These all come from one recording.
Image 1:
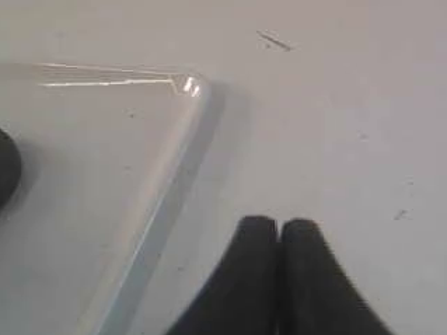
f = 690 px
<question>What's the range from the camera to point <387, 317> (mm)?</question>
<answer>Around 312 mm</answer>
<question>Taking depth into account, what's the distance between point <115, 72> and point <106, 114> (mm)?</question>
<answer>Around 47 mm</answer>
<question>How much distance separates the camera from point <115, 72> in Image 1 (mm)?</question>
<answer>Around 490 mm</answer>
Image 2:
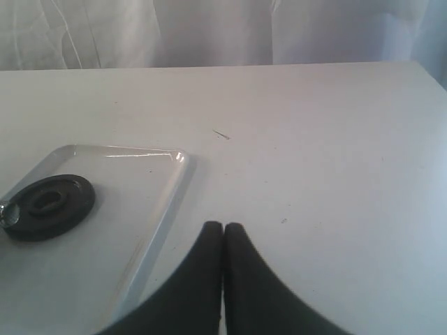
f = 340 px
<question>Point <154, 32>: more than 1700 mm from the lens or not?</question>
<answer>No</answer>
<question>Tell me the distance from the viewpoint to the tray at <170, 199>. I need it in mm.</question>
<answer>Around 397 mm</answer>
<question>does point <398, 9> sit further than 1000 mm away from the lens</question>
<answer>No</answer>
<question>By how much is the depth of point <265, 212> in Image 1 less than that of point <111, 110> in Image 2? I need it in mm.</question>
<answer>234 mm</answer>
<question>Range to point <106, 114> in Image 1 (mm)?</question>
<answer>Around 455 mm</answer>
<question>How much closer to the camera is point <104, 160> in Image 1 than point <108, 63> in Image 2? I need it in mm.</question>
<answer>397 mm</answer>
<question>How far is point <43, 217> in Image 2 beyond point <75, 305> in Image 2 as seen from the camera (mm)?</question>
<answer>Around 71 mm</answer>
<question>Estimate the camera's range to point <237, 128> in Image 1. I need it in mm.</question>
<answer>Around 425 mm</answer>
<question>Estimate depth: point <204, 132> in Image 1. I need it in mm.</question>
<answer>Around 426 mm</answer>
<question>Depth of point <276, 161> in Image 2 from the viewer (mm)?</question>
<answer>Around 437 mm</answer>
